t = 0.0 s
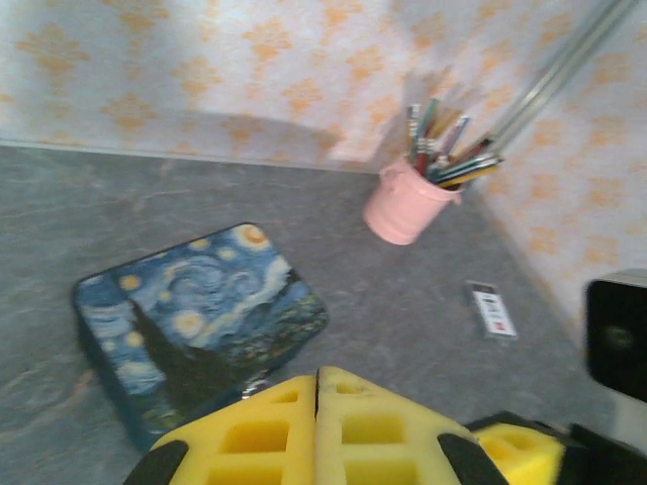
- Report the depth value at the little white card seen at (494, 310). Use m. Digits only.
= 0.562
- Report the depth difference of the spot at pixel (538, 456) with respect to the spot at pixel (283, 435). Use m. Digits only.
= 0.059
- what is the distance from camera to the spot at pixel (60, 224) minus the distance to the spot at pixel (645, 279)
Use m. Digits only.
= 0.249
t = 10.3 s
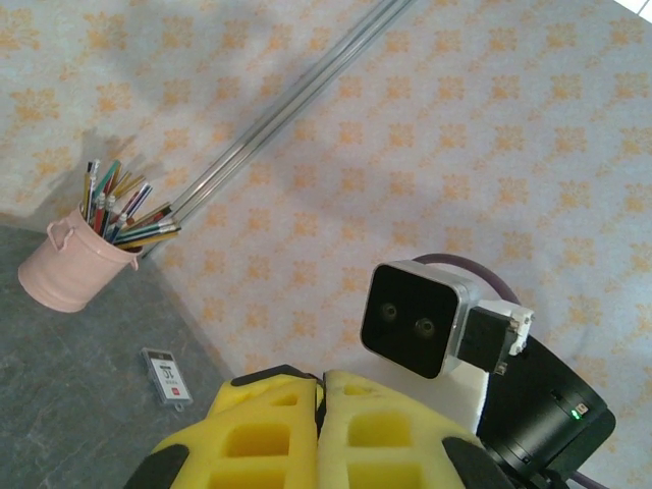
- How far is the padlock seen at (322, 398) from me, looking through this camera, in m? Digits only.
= 0.077
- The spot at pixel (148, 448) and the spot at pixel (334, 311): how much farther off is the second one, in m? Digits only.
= 0.278
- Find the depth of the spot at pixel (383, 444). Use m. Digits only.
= 0.072
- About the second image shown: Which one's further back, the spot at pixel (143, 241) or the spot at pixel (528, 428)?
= spot at pixel (143, 241)
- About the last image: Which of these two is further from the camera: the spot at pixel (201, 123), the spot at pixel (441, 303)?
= spot at pixel (201, 123)
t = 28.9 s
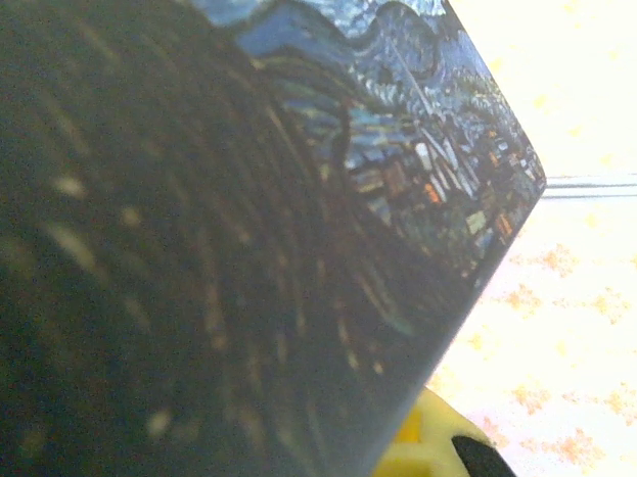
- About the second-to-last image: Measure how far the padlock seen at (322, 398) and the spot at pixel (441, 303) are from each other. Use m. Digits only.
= 0.098
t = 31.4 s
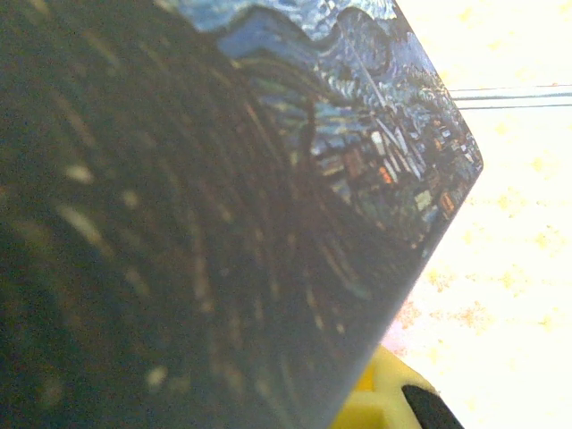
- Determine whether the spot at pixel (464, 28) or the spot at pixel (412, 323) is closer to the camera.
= spot at pixel (464, 28)
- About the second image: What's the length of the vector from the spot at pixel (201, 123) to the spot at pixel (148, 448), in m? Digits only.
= 0.507
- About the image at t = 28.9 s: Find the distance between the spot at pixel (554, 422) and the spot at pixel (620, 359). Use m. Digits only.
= 0.137
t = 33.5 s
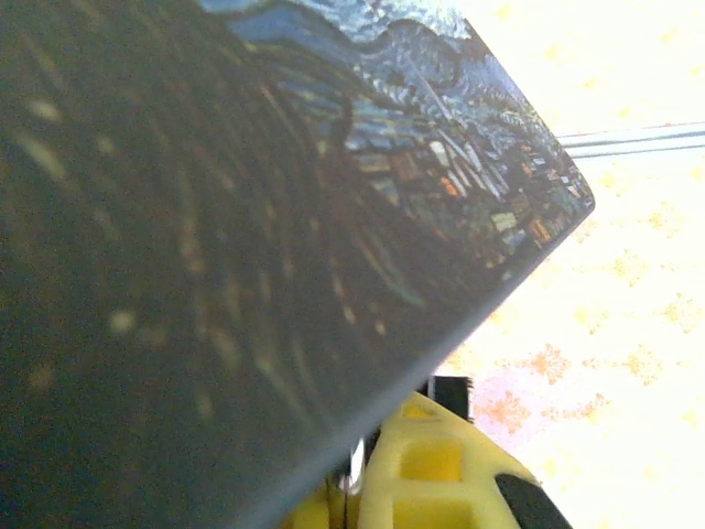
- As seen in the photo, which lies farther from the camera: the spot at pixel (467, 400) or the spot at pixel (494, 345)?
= spot at pixel (494, 345)
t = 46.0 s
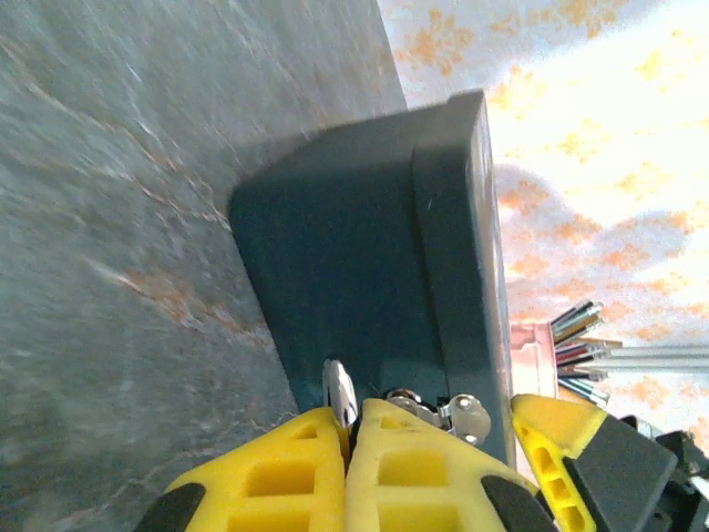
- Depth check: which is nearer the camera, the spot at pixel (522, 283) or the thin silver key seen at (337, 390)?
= thin silver key seen at (337, 390)
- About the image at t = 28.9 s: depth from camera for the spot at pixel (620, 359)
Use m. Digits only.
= 0.595
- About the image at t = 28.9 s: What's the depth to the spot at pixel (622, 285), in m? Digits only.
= 0.630
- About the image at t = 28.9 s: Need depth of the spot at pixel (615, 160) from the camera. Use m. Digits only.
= 0.633
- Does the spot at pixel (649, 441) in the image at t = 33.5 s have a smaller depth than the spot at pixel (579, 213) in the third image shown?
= yes
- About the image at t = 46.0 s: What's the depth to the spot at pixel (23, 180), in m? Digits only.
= 0.080
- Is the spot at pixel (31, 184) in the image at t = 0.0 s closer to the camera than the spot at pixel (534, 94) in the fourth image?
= yes
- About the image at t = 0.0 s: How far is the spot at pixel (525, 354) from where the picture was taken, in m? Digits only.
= 0.548
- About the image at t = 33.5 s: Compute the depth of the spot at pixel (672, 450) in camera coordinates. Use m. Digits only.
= 0.576
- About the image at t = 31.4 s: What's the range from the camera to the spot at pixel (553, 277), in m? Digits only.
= 0.605
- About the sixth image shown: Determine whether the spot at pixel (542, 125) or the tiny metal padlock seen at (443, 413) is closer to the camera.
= tiny metal padlock seen at (443, 413)
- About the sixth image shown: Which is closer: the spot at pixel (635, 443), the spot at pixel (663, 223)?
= spot at pixel (635, 443)
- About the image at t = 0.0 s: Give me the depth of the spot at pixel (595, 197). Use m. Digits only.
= 0.633
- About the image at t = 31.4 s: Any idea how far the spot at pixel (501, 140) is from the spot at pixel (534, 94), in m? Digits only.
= 0.095
